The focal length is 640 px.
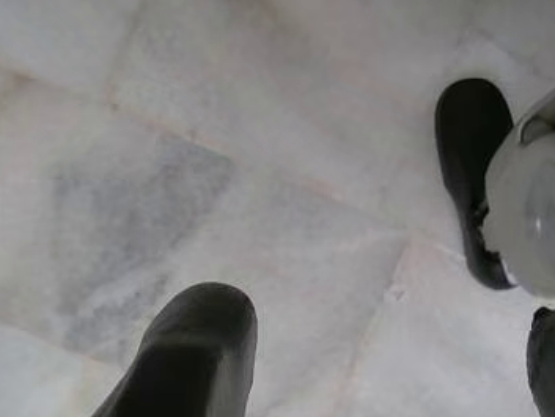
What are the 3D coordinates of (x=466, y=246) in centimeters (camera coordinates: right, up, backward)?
(17.6, -3.5, -58.4)

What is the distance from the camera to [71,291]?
661 millimetres

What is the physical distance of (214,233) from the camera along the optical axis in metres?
0.628

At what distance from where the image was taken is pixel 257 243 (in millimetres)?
623

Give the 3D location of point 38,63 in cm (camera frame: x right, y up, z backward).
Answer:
(-22.1, 13.4, -62.9)

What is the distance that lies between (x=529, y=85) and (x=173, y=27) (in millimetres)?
324

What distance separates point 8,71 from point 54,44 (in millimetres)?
52

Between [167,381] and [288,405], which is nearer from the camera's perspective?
[167,381]

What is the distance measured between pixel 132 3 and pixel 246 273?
26.7cm

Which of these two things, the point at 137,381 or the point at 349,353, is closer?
the point at 137,381

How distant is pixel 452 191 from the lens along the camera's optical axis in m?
0.573

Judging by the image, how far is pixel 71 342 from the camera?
2.196ft

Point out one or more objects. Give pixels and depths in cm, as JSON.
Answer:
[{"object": "pale floor tiles", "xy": [63, 114], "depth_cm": 63.3}]

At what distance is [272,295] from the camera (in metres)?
0.629

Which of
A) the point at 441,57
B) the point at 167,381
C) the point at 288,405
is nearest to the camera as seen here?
the point at 167,381

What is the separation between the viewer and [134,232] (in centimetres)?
64.0

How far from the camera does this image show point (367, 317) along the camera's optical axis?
61.9cm

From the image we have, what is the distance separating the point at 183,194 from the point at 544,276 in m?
0.421
